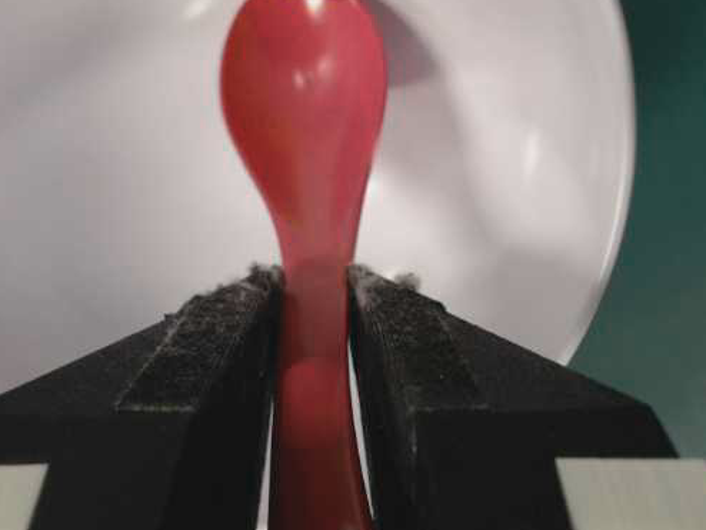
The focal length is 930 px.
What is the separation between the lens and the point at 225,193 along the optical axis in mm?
242

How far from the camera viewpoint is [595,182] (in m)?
0.176

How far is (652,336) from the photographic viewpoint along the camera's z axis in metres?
0.238

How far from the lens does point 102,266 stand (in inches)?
9.35

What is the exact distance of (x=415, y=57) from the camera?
21.7cm

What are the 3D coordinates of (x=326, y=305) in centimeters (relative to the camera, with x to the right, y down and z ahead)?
(-0.5, 0.7, 16.2)

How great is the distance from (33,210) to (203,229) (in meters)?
0.043

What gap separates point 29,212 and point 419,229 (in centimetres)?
9.5

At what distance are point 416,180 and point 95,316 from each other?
88mm

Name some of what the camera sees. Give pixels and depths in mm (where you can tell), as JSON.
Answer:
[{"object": "bowl", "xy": [67, 186], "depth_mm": 231}, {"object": "spoon", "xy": [305, 87]}]

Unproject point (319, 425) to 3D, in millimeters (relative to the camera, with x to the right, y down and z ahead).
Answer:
(-5, 26, 150)

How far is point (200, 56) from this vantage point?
0.230 m

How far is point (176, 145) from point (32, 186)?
3.7cm

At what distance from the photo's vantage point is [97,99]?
0.228 meters

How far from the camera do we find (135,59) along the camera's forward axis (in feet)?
0.748
